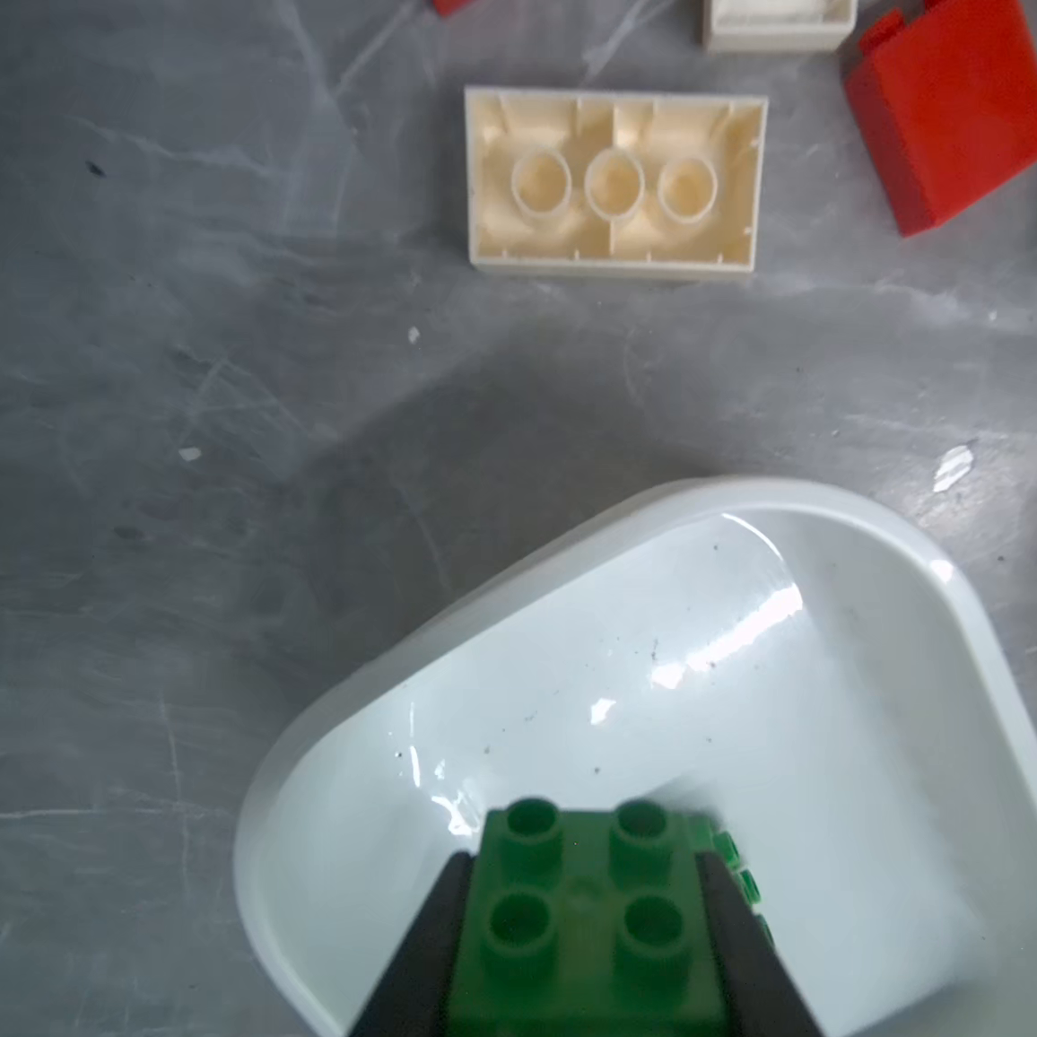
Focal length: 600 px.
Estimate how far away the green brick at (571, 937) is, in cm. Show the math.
True span: about 2.9 cm
Edge pixels: (461, 937), (709, 937)
Span in pixels = 709 - 461 = 248 px
Distance = focal length * true span / span in pixels = 600 * 2.9 / 248 = 7.0 cm
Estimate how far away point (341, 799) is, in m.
0.159
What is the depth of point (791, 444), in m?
0.168
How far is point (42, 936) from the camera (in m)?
0.203
